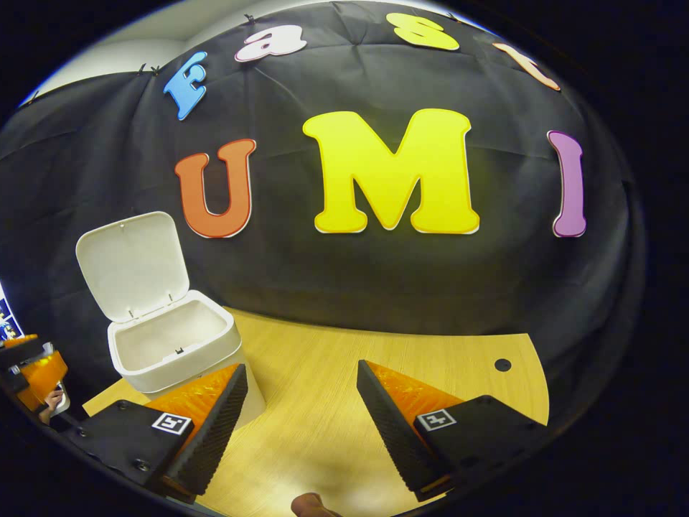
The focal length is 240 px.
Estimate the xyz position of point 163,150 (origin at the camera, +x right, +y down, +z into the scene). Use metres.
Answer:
(-0.595, -0.444, 0.529)

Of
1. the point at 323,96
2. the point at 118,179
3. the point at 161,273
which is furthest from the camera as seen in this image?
the point at 118,179

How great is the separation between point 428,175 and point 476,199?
0.118m

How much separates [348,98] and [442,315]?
25.36 inches

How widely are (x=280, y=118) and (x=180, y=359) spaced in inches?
23.60

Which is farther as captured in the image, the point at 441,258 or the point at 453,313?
the point at 453,313

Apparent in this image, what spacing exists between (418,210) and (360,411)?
19.37 inches

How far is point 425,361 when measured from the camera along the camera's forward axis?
0.520 metres

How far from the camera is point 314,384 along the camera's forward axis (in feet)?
1.520

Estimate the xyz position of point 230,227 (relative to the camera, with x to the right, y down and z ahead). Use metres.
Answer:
(-0.318, -0.103, 0.585)

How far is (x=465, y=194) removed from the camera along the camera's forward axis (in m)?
0.424

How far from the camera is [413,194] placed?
45.4 cm

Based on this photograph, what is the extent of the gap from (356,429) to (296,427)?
12.1 cm

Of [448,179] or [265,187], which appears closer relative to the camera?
[448,179]

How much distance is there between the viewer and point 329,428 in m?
0.342

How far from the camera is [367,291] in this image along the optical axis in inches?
22.52

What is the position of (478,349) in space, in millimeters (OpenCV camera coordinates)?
(395, 279, 528)

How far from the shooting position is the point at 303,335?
646 millimetres

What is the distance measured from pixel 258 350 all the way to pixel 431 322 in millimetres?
492

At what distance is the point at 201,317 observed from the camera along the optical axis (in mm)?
395

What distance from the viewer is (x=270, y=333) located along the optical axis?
0.652 metres

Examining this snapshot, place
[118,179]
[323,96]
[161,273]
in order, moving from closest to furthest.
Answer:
[161,273]
[323,96]
[118,179]
